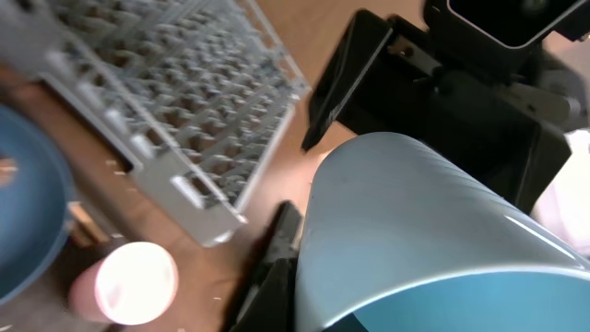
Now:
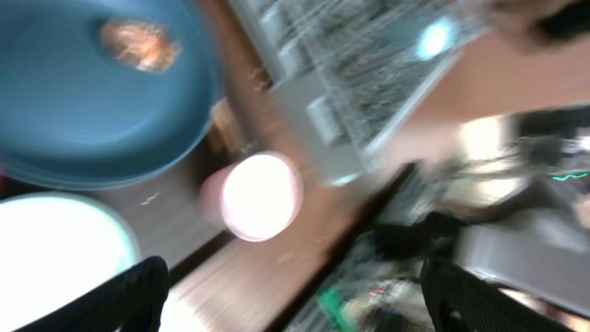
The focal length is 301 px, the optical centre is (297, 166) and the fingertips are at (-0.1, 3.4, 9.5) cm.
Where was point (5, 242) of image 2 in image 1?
out of view
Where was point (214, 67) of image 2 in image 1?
[62, 168]
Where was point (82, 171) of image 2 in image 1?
out of view
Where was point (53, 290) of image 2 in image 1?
out of view
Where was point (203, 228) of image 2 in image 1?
[86, 328]
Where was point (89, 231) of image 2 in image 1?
out of view
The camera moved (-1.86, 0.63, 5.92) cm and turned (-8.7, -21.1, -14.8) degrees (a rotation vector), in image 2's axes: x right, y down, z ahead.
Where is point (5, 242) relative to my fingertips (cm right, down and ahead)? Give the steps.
In image 1: out of view, so can't triangulate
Depth ~ 20.1 cm
Right of the camera ~ -19.7 cm
Down from the camera ~ 5.1 cm
Offset = (right, down, depth) - fingertips = (-19.7, 5.1, 20.1) - (-0.1, 3.4, 9.5) = (-19.6, 1.7, 10.6) cm
Is that point where the fingertips would close? no
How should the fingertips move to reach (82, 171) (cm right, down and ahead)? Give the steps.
In image 1: out of view, so can't triangulate
Depth ~ 23.7 cm
Right of the camera ~ -17.1 cm
Down from the camera ~ 0.4 cm
Offset = (right, down, depth) - fingertips = (-17.1, 0.4, 23.7) - (-0.1, 3.4, 9.5) = (-17.0, -3.0, 14.2) cm
Is that point where the fingertips would close? no
